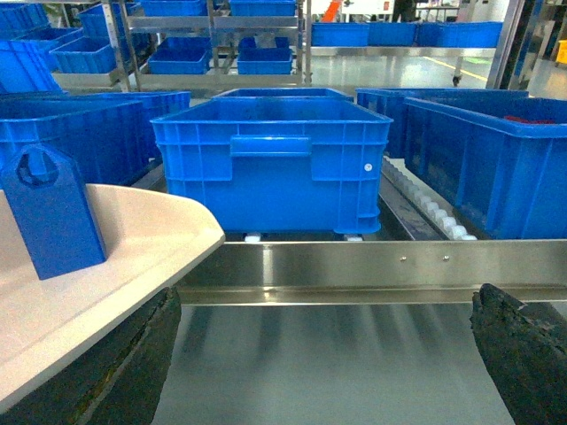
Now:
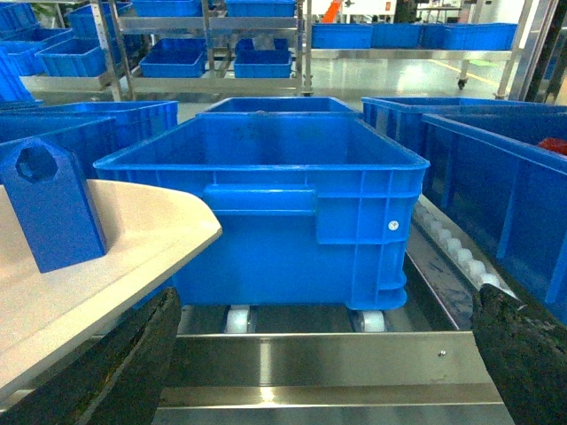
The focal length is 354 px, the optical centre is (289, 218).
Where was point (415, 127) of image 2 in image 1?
[398, 110]
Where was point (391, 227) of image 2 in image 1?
[366, 168]
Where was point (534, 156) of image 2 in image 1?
[482, 120]
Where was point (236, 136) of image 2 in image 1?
[244, 118]
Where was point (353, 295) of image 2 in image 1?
[339, 221]
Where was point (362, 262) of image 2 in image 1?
[345, 196]
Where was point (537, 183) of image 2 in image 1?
[481, 142]
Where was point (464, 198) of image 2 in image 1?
[436, 165]
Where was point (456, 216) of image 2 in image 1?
[430, 181]
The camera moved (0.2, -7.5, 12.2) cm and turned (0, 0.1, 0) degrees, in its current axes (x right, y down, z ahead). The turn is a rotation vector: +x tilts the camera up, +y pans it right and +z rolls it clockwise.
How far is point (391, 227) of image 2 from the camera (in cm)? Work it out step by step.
Same point in image 1: (366, 168)
Lens distortion: small
With the camera's turn undone = (366, 168) rotated by (0, -0.1, 0) degrees = (365, 168)
Shift in y = 168 - 227 = -59 px
Pixels from centre = 168 - 218 = -50 px
Depth = (focal length × move down - pixels from centre × move ahead) / shift = (354 × (-7.5) - (-50) × 12.2) / (-59) = (-2655 - (-610)) / (-59) = -2045 / (-59) = 34.7 cm
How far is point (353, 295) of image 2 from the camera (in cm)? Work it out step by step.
Same point in image 1: (339, 221)
Lens distortion: small
With the camera's turn undone = (339, 221) rotated by (0, -0.1, 0) degrees = (338, 221)
Shift in y = 221 - 295 = -74 px
Pixels from centre = 221 - 218 = 3 px
Depth = (focal length × move down - pixels from centre × move ahead) / shift = (354 × (-7.5) - 3 × 12.2) / (-74) = (-2655 - 36.6) / (-74) = -2691.6 / (-74) = 36.4 cm
